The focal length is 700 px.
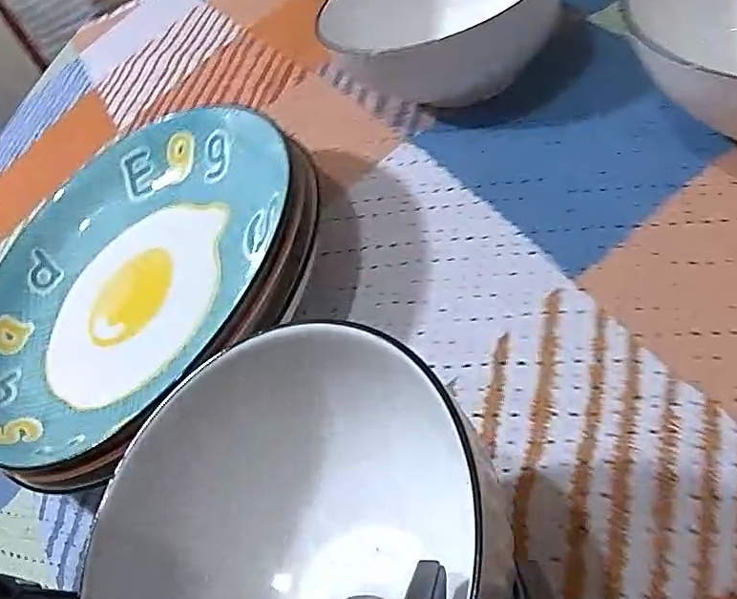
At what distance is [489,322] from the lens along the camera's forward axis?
0.826 ft

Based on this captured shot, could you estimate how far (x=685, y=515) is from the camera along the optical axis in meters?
0.181

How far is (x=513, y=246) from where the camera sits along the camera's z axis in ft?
0.881

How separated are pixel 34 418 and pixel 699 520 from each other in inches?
10.52

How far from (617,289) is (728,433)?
0.221ft

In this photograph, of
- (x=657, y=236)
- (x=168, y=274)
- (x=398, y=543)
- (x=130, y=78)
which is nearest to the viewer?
(x=398, y=543)

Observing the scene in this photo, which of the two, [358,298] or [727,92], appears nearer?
[727,92]

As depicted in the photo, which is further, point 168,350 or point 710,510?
point 168,350

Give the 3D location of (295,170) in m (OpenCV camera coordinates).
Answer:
(-0.030, -0.052, 0.281)

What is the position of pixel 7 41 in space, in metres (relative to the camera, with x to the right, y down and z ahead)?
(-0.986, -0.725, 1.665)

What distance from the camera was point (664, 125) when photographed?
278 millimetres

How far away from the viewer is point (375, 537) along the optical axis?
174mm

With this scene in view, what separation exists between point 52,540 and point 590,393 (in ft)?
0.762

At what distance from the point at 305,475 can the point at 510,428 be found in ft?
0.241

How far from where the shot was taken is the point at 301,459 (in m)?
0.184

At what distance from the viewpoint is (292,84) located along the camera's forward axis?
41.9cm

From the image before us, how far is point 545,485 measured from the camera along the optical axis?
0.205 metres

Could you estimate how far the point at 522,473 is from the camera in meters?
0.211

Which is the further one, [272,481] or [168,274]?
[168,274]

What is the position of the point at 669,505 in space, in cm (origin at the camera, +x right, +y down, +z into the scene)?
(8.6, 5.8, 18.5)

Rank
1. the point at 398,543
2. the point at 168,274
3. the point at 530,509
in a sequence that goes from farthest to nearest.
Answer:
1. the point at 168,274
2. the point at 530,509
3. the point at 398,543

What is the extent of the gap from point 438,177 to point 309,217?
0.226ft

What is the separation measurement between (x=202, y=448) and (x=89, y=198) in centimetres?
23.7
